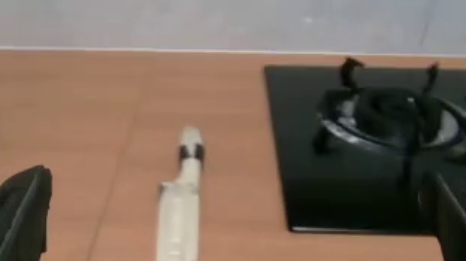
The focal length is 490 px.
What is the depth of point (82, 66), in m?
0.84
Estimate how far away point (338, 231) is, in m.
0.49
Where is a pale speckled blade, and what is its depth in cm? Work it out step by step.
Pixel: (179, 211)
Edge pixels: (158, 209), (199, 212)
Span in pixels = √((199 − 158)² + (212 − 209)²) = 41 px
Real span ≈ 4.1 cm
Distance = focal length × real span / span in pixels = 490 × 4.1 / 41 = 49.0 cm
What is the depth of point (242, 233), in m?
0.49
